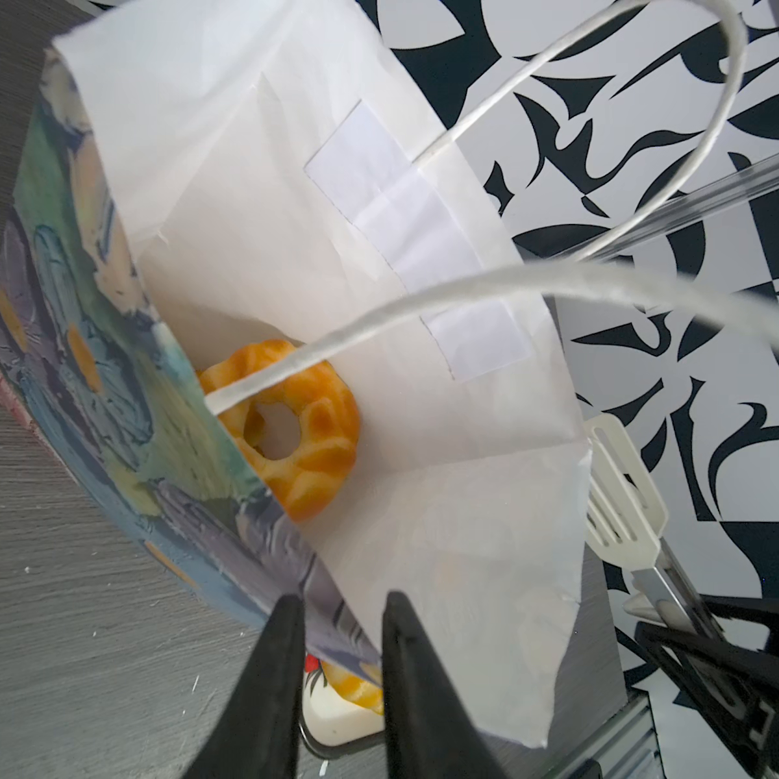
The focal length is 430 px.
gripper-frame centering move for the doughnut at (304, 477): left 2 centimetres; down 7 centimetres
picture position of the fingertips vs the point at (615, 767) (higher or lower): higher
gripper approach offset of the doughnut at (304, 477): 14 centimetres
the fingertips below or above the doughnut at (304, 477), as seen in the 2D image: below
